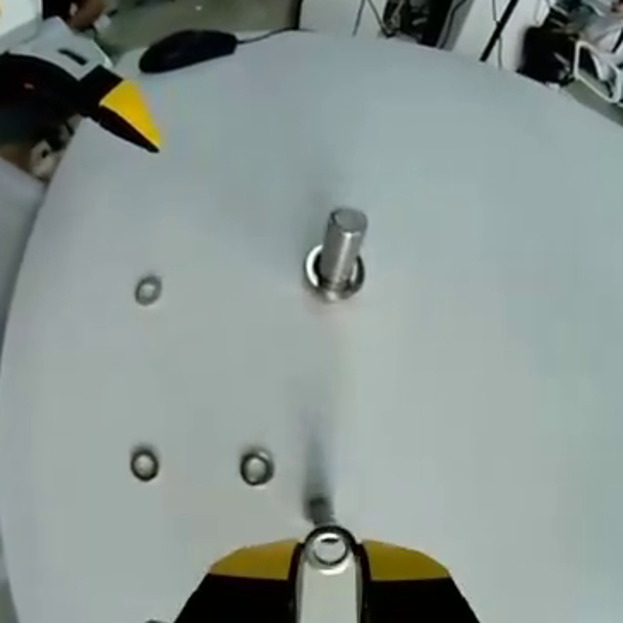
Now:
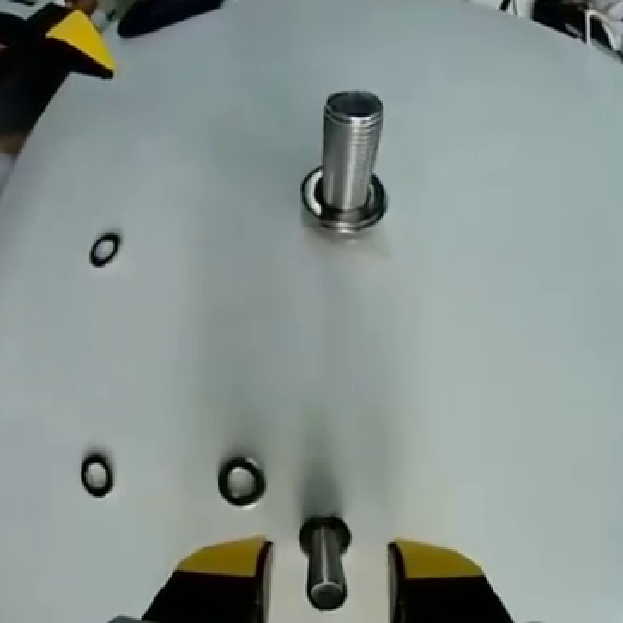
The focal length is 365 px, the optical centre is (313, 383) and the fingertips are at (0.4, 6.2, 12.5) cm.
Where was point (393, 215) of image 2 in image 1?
[372, 282]
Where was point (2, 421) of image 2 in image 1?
[51, 421]
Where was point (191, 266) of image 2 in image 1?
[219, 313]
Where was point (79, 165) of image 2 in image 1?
[112, 205]
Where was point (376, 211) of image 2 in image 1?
[358, 283]
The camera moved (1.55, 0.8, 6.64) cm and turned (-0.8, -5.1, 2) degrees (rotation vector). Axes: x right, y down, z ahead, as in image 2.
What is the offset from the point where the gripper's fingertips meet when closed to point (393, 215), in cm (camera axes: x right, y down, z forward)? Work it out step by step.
In image 1: (372, 282)
Lens distortion: too large to triangulate
Estimated depth: about 15.6 cm
Right of the camera: about 3.8 cm
Down from the camera: about -7.9 cm
Offset = (right, down, depth) - fingertips = (3.8, -7.9, 15.6) - (0.4, 6.2, 12.5) = (3.4, -14.1, 3.1) cm
If I closed now, would that point be between the fingertips? no
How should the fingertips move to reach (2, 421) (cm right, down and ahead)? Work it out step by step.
In image 1: (51, 421)
Lens distortion: too large to triangulate
Estimated depth: about 14.3 cm
Right of the camera: about -16.8 cm
Down from the camera: about 2.0 cm
Offset = (right, down, depth) - fingertips = (-16.8, 2.0, 14.3) - (0.4, 6.2, 12.5) = (-17.2, -4.2, 1.8) cm
If I closed now, would that point be between the fingertips? no
